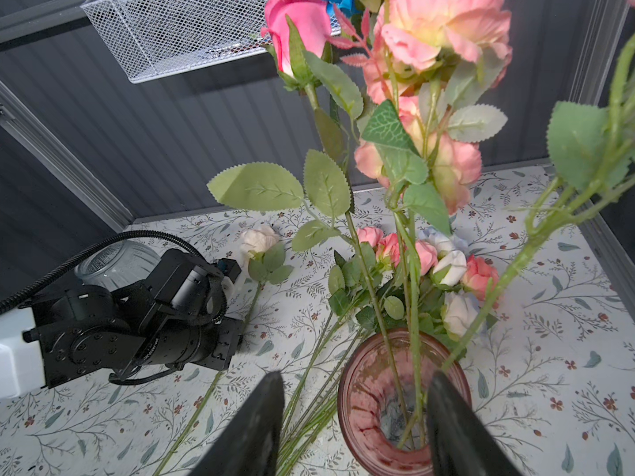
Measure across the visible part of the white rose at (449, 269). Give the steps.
True span ≈ 5.7 cm
Edges: (439, 283), (462, 253)
Span in the image = sqrt((462 - 439)^2 + (283 - 253)^2) = 38 px
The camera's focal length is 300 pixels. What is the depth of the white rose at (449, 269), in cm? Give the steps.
Distance from the camera = focal length * true span / span in the image = 300 * 5.7 / 38 = 45.0 cm
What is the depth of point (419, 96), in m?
0.16
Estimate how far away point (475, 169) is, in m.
0.17
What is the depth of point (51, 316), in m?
0.28
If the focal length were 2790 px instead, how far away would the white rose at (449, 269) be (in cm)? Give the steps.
Distance from the camera = focal length * true span / span in the image = 2790 * 5.7 / 38 = 418.5 cm
